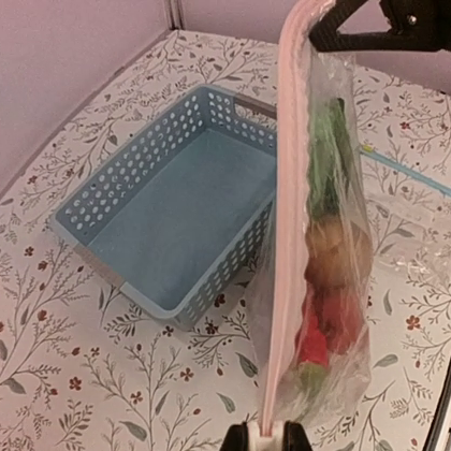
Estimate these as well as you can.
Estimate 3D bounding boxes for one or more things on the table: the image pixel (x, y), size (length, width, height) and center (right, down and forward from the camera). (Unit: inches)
blue plastic basket: [170, 218]; [12.4, 8.5, 3.3]; [-1.4, -1.8, 17.9] in

